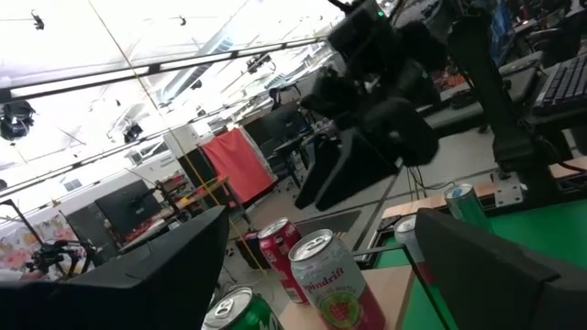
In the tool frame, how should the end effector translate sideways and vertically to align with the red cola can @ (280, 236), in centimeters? To line the gripper up with the red cola can @ (280, 236) in its own frame, it should move 3.4 cm left and 18.3 cm down.
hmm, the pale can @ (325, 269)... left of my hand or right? Right, I think.
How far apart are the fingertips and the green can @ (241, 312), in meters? 0.202 m from the fingertips.
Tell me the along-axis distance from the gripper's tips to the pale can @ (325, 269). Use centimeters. Estimated 15.2 cm.
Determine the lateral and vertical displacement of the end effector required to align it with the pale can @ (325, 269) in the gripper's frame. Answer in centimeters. The alignment correction needed for the pale can @ (325, 269) in the gripper's own frame is 1.9 cm right and 14.4 cm down.
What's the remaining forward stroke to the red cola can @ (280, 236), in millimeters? 269 mm along the approach axis.
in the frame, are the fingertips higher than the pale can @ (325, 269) Yes.
